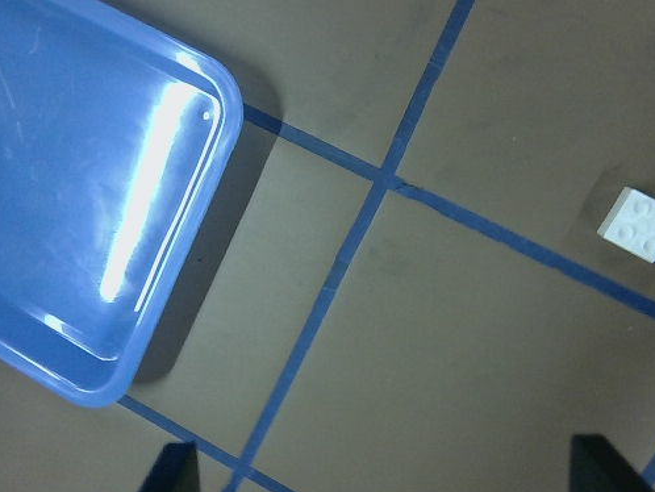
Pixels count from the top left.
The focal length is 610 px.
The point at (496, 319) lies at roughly 0.39 metres from the camera.
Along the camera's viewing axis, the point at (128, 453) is 0.48 metres out.
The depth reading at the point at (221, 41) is 0.40 metres.
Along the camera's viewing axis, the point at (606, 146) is 0.36 metres out.
